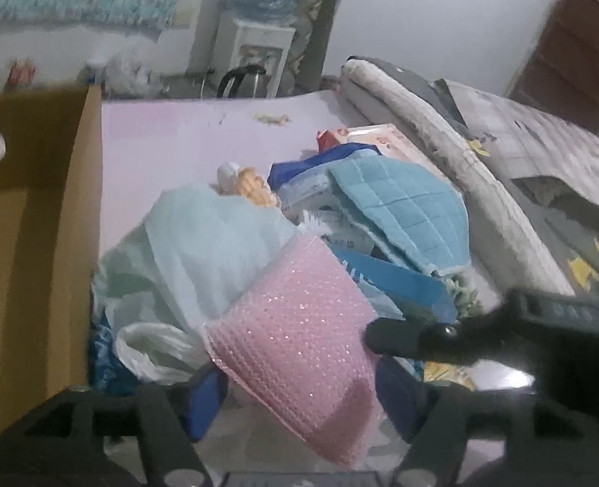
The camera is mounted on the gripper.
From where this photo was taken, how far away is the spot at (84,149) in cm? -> The depth is 23.8 cm.
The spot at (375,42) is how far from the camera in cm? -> Roughly 192.0 cm from the viewpoint.
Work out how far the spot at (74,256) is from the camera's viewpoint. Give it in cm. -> Approximately 18.2 cm.
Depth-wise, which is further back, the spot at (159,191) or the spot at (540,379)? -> The spot at (159,191).
